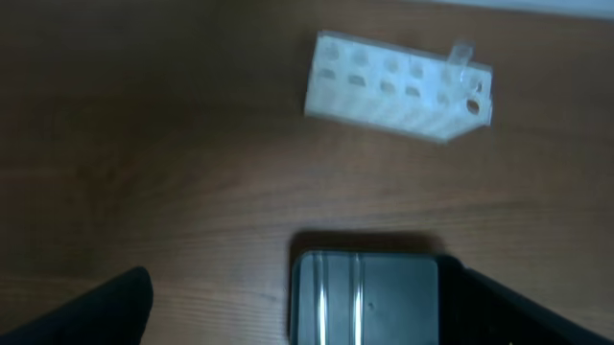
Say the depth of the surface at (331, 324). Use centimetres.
35.0
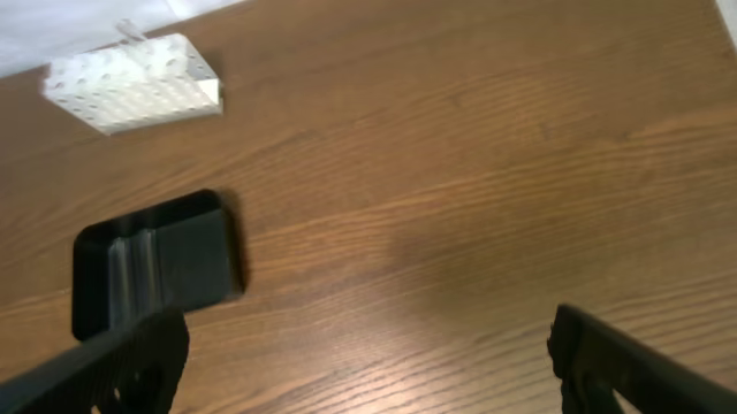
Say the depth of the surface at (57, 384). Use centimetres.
6.2
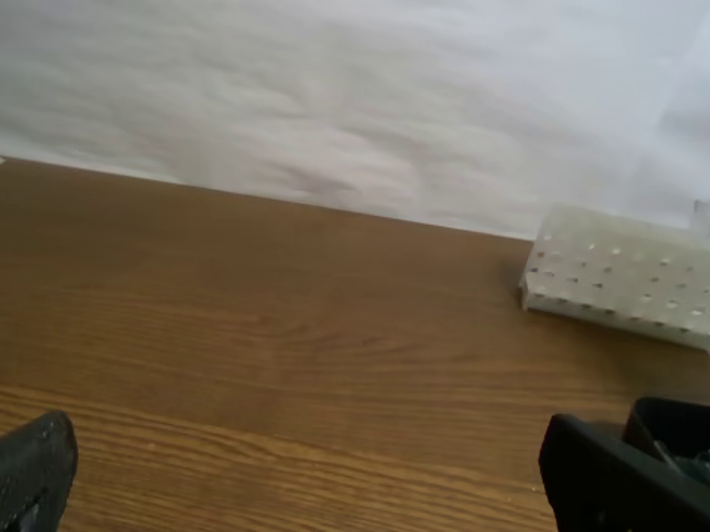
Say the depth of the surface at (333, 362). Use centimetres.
37.4
